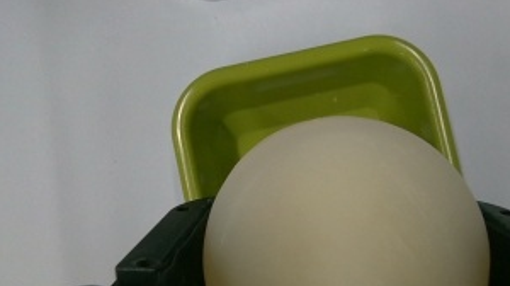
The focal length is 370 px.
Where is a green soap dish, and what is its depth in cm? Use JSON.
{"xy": [366, 77], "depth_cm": 14.2}
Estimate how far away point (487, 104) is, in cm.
16.2
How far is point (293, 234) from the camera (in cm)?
7.4
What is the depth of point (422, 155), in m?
0.08
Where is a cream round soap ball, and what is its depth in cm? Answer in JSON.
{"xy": [345, 239], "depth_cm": 7.3}
